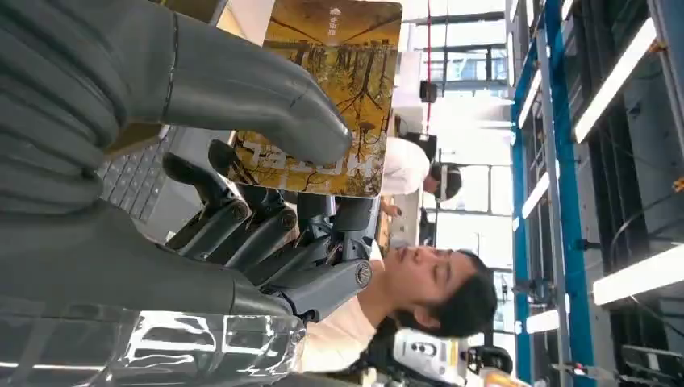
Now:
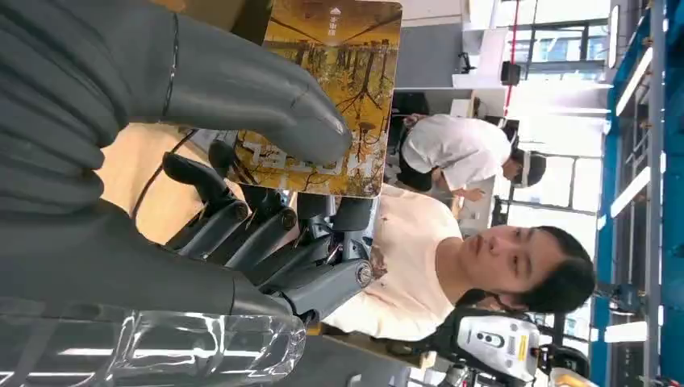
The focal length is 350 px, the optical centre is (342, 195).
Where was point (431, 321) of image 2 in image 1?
[354, 347]
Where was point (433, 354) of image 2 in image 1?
[373, 370]
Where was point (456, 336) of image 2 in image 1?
[392, 349]
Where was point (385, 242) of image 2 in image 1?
hidden
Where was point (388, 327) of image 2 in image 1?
[311, 361]
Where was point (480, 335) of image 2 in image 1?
[414, 346]
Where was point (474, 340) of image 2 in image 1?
[409, 352]
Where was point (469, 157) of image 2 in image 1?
[393, 174]
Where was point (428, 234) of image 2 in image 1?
hidden
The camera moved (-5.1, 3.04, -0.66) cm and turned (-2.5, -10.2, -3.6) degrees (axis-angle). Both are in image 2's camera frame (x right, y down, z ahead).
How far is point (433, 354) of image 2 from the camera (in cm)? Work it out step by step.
Match in image 1: (373, 370)
Lens distortion: small
With the camera's turn undone = (373, 370) rotated by (2.5, 10.2, 3.6) degrees = (425, 360)
Disparity in x = 425 - 433 = -8 px, too small to triangulate
Depth by eye ~ 193.8 cm
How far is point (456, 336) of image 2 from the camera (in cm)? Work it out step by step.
Match in image 1: (392, 349)
Lens distortion: small
With the camera's turn undone = (392, 349) rotated by (2.5, 10.2, 3.6) degrees = (447, 342)
Disparity in x = 447 - 456 = -9 px, too small to triangulate
Depth by eye ~ 178.8 cm
